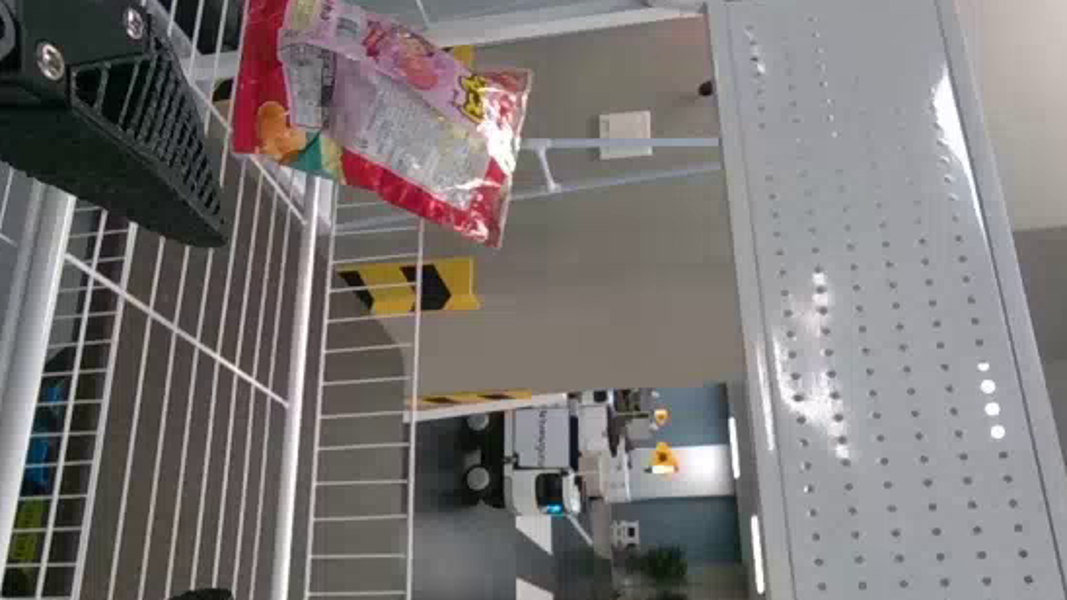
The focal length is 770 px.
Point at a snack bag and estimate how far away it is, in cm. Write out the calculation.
Location: (345, 96)
Edge pixels: (244, 49), (517, 151)
Size in the image = sqrt((517 - 244)^2 + (151 - 49)^2) = 291 px
Real size: about 21.5 cm
Depth = focal length * real size / size in the image = 770 * 21.5 / 291 = 56.9 cm
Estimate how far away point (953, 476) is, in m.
0.501
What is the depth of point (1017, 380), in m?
0.513
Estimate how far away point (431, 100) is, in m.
0.572
